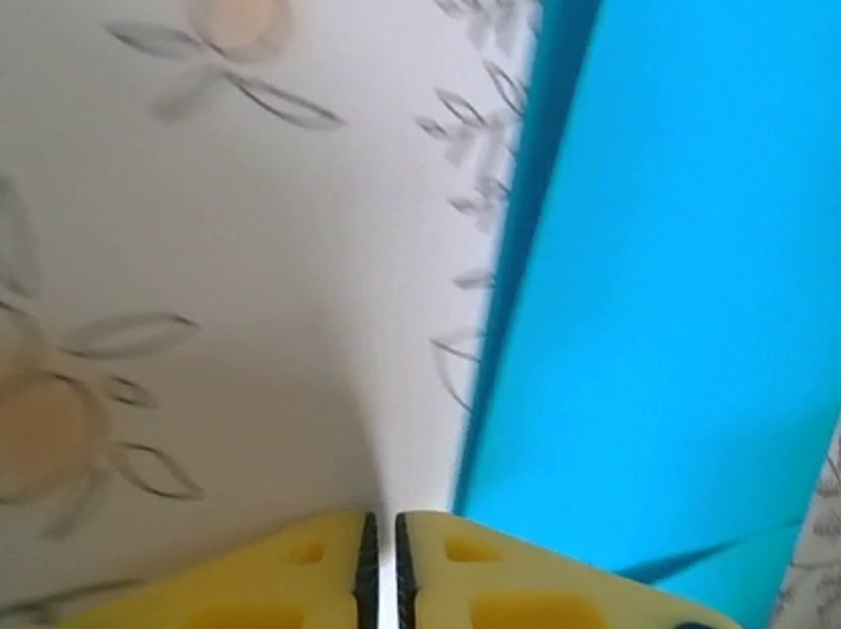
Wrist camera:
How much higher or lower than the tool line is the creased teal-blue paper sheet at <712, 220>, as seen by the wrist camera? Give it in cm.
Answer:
up: 2.6 centimeters
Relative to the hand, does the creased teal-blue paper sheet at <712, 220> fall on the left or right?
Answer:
right
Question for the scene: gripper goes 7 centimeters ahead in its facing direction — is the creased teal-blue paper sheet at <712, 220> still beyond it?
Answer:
no
